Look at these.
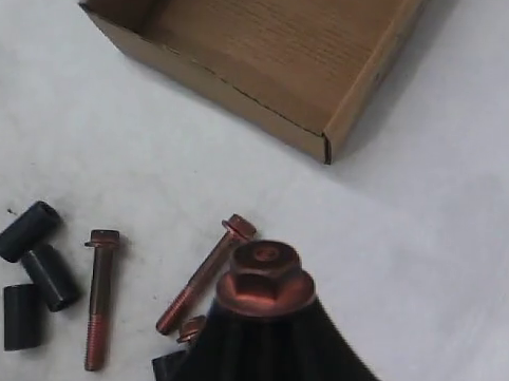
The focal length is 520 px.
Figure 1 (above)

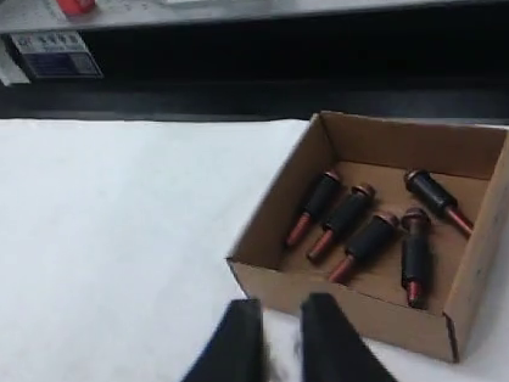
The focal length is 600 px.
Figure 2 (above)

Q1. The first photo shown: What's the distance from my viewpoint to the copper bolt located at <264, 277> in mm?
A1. approx. 99 millimeters

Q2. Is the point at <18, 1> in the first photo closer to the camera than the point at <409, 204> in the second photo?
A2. yes

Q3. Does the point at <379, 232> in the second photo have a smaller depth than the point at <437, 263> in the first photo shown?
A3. no

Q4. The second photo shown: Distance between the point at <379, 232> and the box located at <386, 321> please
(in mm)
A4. approx. 83 millimeters

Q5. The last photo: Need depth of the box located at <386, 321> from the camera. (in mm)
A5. approx. 359 millimeters

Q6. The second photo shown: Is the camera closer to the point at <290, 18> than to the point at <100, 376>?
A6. no

